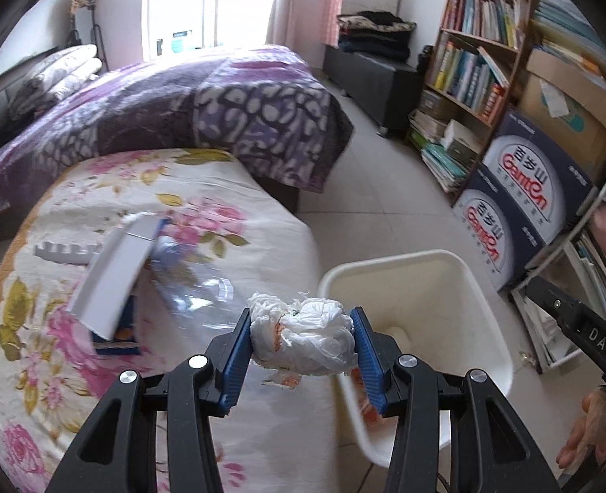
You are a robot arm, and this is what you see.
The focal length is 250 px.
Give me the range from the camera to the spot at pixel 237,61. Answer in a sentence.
The spot at pixel 237,61 appears at a camera distance of 64.2 cm.
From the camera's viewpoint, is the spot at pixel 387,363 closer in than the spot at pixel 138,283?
yes
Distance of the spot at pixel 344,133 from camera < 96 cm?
yes
